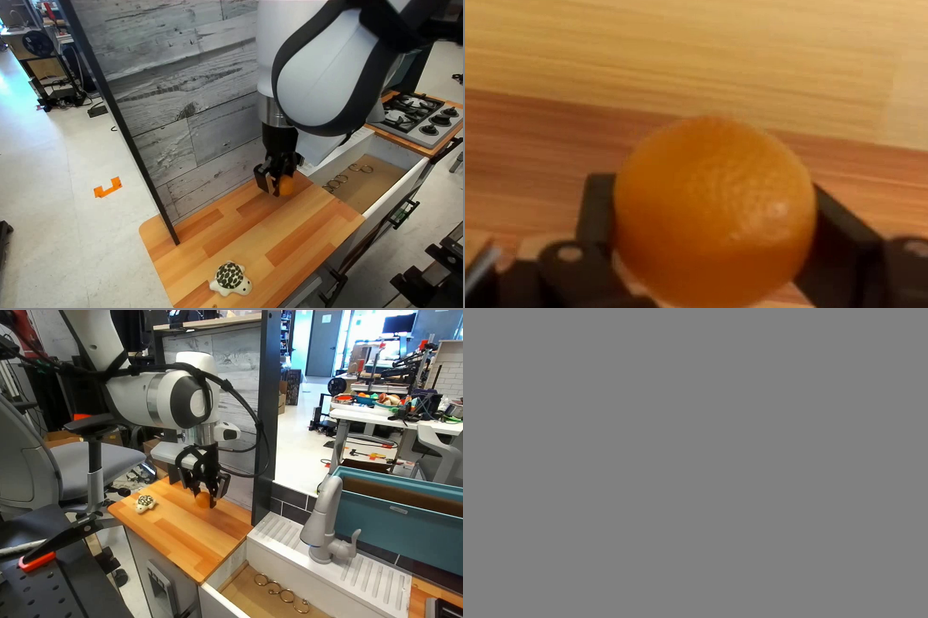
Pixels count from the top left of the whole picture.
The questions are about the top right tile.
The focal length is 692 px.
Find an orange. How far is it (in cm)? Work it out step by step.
Pixel: (714, 213)
Endpoints: (615, 214), (816, 214)
Size in the image = 816 − 615 = 201 px
True size ≈ 4.1 cm
Depth = focal length × true size ÷ size in the image = 692 × 4.1 ÷ 201 = 14.1 cm
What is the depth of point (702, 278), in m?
0.140
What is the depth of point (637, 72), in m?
0.216
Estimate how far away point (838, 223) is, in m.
0.138
